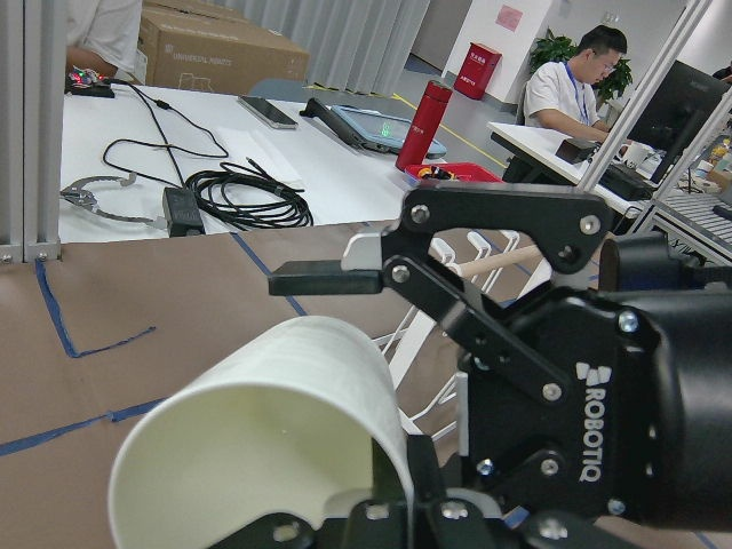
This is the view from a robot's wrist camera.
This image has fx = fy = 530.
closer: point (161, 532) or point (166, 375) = point (161, 532)
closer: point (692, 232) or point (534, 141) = point (692, 232)
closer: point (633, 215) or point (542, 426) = point (542, 426)
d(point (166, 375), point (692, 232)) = 163 cm
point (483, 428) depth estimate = 17 cm
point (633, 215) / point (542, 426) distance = 178 cm
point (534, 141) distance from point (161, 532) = 219 cm
